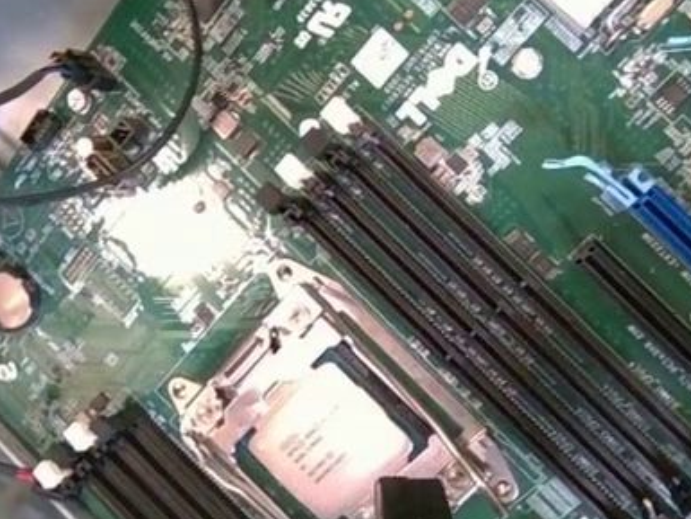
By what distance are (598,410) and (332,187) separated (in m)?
0.10

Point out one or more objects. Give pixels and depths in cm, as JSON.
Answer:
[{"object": "socket", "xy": [223, 410], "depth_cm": 22.8}, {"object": "motherboard", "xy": [537, 193], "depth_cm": 20.1}, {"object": "cpu", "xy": [320, 444], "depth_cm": 21.9}]

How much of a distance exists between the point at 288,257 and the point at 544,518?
0.370 feet

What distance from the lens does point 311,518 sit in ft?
0.74

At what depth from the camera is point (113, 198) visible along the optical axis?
23.6cm

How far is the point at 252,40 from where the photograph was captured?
21.7cm

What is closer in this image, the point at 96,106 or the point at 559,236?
the point at 559,236

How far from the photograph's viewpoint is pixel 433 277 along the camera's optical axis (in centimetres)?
20.8

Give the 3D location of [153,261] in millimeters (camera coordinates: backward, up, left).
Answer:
(-235, -1, 63)

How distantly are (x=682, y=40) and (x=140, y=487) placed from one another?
21.4cm

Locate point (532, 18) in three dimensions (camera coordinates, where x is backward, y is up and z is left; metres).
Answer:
(-0.196, 0.065, -0.051)

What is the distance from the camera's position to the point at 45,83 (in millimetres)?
251

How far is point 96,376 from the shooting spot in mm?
246

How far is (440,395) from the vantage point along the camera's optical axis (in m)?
0.21

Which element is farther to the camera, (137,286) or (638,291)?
(137,286)

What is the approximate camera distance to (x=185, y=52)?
0.22 meters

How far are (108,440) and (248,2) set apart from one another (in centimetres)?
14.7

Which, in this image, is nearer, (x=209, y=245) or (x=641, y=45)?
(x=641, y=45)
